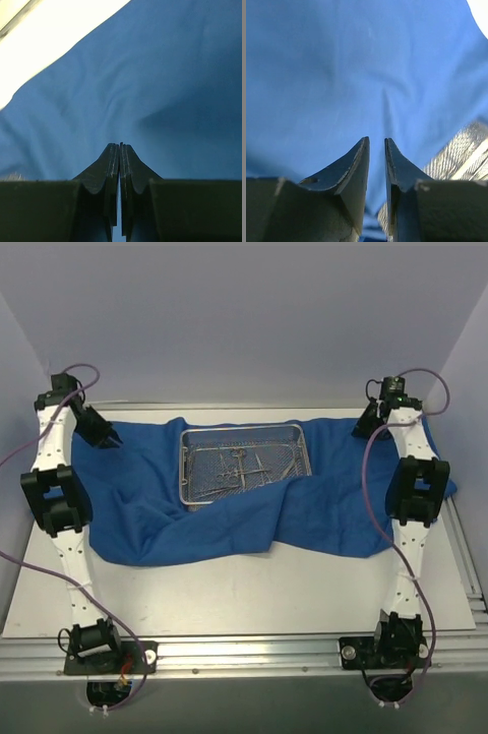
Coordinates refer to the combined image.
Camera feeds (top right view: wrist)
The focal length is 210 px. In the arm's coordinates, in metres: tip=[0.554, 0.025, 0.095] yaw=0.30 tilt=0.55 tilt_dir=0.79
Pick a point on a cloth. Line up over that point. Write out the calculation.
Cloth: pixel (323, 67)
Going straight down, the gripper lands at: (346, 97)
Error right in the image ≈ -0.017 m
Error up in the image ≈ 0.033 m
Image right, in the arm's axes = (cos(yaw), sin(yaw)) = (cos(0.30), sin(0.30)) = (0.955, 0.296)
Image up, in the arm's axes = (-sin(yaw), cos(yaw)) = (-0.296, 0.955)
Move = error right × image right + error up × image up = -0.017 × (0.955, 0.296) + 0.033 × (-0.296, 0.955) = (-0.026, 0.026) m
Target = tip + move = (0.554, 0.025) + (-0.026, 0.026) = (0.528, 0.051) m
Length of the move = √((-0.026)² + 0.026²) = 0.037 m
Already lined up (within 0.02 m)? 0.037 ≥ 0.02, so no
